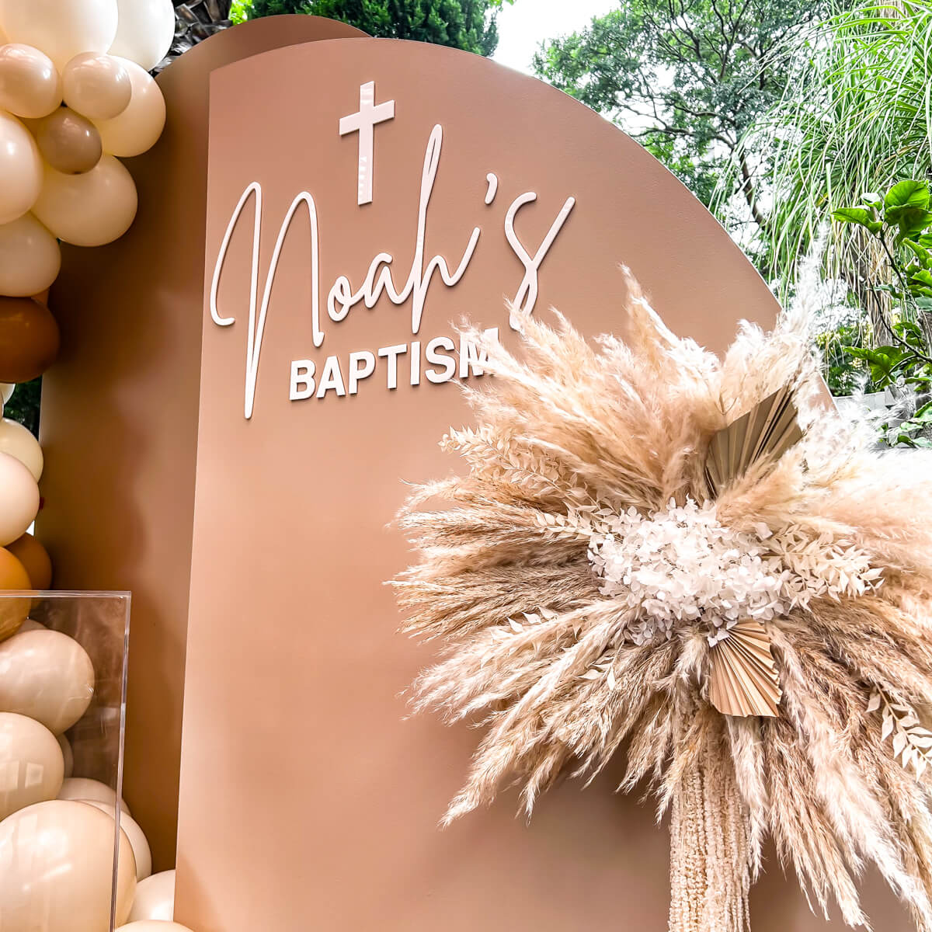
The beige balloon at (88, 203) is how far from the camera? Reply in plain English.
Measured from the camera, the beige balloon at (88, 203) is 2.47 m away.
Let me know the depth of the white balloon at (135, 116). Reply in plain English.
Along the camera's viewing axis, the white balloon at (135, 116) is 2.48 m out.
In terms of distance from the camera, does the point at (851, 426) exceed the point at (123, 254)?
No.
If you measured from the camera, how much farther would the point at (273, 567) be than the point at (713, 281)? Reply in plain English.
Compared with the point at (713, 281), the point at (273, 567) is farther from the lens by 0.31 m.
Distance from the white balloon at (135, 116) to the beige balloon at (88, 203)? Reply in plain English.
As the crow flies, the beige balloon at (88, 203) to the white balloon at (135, 116) is 0.23 m.
